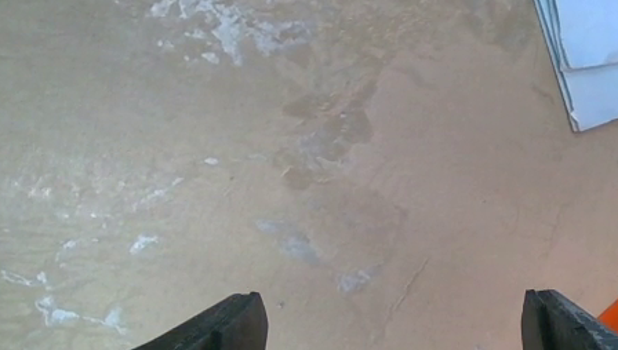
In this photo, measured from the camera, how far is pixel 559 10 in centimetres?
33.9

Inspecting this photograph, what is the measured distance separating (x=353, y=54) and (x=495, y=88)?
88mm

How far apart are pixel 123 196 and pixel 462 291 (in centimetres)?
18.7

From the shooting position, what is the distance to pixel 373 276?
325mm

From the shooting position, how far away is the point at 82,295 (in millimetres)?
302

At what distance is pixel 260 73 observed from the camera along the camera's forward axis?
322mm

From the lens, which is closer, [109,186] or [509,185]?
[109,186]

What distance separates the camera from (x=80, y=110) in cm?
30.7

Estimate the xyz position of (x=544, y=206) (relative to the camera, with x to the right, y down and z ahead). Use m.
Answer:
(0.144, 0.019, 0.345)

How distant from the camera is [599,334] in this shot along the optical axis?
0.10 m

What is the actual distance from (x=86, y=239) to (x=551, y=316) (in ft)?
0.78

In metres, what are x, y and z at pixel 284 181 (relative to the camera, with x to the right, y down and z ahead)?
(-0.011, 0.003, 0.320)

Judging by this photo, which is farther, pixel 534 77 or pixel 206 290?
pixel 534 77

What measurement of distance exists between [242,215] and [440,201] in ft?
0.36

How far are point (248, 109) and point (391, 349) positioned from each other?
15.0cm

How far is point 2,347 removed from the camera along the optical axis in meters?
0.29

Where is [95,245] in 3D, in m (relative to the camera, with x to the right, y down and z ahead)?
(-0.099, 0.034, 0.304)

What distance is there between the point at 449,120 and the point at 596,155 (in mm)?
104

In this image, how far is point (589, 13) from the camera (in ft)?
1.11

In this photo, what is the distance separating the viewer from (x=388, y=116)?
0.33m

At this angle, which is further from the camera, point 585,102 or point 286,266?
point 585,102
